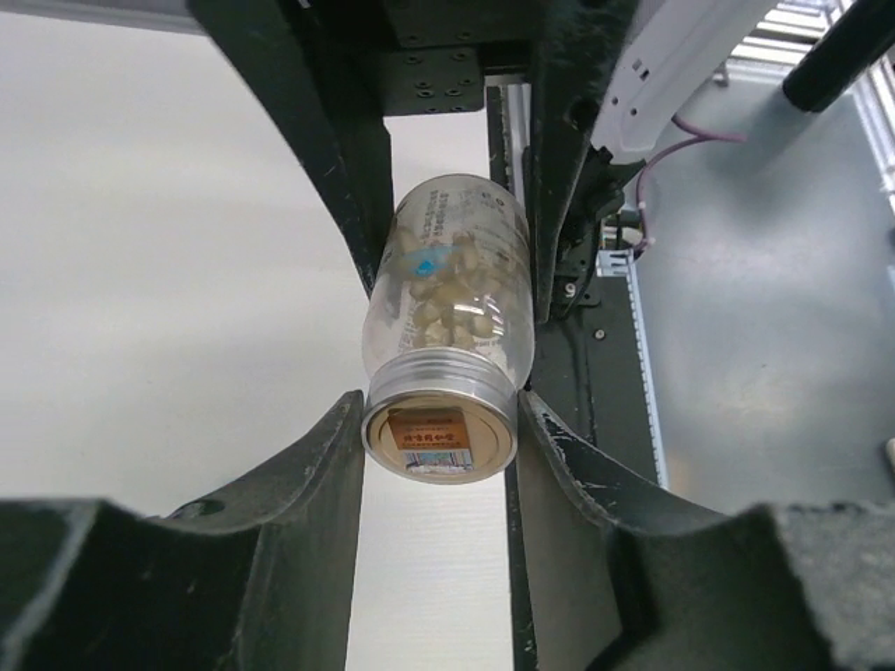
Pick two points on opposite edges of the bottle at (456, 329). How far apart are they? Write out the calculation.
Real size ≈ 5.0 cm
Endpoints: (364, 329), (532, 329)
Apparent size = 532 - 364 = 168 px
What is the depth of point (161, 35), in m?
0.612
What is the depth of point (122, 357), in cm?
48.1
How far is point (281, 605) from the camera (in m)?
0.072
